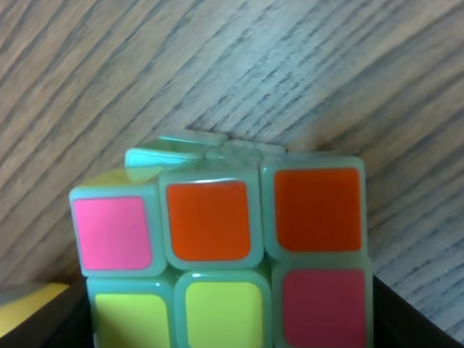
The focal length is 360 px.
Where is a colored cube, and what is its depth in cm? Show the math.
Pixel: (223, 298)
Opposite edges: (176, 312), (271, 312)
Size in pixels = 271 - 176 = 95 px
Actual size ≈ 1.8 cm
Distance from the camera = focal length × actual size / size in pixels = 360 × 1.8 / 95 = 6.8 cm
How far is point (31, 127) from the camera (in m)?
0.142
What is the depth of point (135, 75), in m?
0.131
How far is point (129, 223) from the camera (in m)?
0.070
